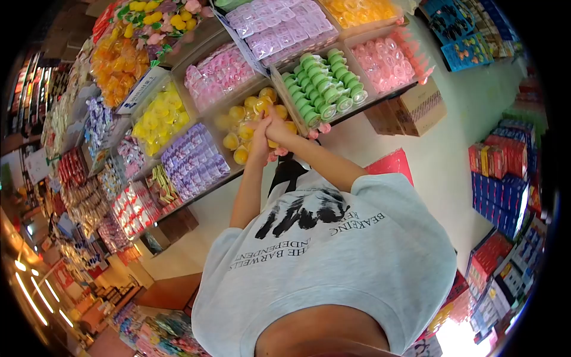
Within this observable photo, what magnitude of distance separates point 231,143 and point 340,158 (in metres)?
0.439

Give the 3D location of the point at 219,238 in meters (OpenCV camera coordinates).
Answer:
(-0.133, 0.149, 0.412)

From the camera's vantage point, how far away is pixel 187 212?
1581mm

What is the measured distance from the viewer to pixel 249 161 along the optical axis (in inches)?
18.22

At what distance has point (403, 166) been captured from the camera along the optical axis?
1.339 meters

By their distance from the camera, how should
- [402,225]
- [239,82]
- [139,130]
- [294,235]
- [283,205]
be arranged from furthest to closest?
[139,130]
[239,82]
[283,205]
[294,235]
[402,225]

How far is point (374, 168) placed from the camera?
1369mm

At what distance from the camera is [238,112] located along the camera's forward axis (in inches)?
26.44

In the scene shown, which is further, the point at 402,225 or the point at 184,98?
the point at 184,98

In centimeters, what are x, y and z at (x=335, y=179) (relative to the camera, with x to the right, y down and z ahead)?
(15.0, 0.7, 43.5)

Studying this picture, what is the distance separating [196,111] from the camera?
0.621 meters

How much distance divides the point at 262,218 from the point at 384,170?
1355mm

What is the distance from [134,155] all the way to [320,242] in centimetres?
97.0

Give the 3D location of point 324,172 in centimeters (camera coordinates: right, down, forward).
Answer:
(12.1, -1.2, 43.8)

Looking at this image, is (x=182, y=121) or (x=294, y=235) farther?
(x=182, y=121)

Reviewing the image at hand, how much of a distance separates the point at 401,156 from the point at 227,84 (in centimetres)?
149.6

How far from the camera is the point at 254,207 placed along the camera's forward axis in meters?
0.483

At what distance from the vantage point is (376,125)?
1180mm

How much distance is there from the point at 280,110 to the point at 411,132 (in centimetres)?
77.6

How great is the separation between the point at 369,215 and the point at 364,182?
12.3cm

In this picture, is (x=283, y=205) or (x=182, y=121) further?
(x=182, y=121)

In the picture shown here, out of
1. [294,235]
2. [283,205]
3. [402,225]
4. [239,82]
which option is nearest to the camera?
[402,225]

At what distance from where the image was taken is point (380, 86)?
1.929 feet
